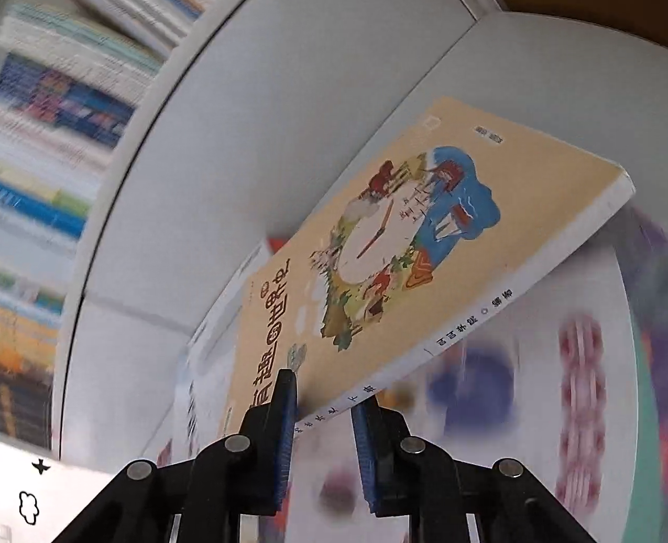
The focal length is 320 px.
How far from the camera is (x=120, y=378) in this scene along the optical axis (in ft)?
1.18

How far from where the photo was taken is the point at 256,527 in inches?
7.45

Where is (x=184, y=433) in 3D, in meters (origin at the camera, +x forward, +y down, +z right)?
(0.313, 0.186, -0.174)

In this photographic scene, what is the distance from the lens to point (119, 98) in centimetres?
22.8

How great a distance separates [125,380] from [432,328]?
43.7 centimetres

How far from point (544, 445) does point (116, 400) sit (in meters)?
0.51

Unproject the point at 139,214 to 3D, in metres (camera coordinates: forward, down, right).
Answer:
(0.259, -0.057, -0.180)

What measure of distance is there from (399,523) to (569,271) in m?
0.14

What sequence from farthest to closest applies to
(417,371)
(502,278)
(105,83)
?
(105,83), (417,371), (502,278)

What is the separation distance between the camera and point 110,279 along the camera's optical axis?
11.06 inches

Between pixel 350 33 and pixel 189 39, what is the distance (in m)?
0.14

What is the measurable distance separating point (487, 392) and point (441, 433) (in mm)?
28

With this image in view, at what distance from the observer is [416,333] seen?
4.00 inches

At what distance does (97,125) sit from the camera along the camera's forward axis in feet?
0.78

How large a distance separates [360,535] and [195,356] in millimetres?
285

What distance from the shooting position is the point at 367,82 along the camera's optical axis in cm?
26.2

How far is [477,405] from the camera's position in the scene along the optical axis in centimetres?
12.2

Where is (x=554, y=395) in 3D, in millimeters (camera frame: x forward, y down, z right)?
(101, 47, 89)

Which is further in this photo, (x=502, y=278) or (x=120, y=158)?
(x=120, y=158)

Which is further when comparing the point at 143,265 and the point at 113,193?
the point at 143,265

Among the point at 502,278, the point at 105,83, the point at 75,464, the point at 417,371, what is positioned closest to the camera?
the point at 502,278

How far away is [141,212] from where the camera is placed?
0.26m

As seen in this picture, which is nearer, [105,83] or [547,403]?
[547,403]
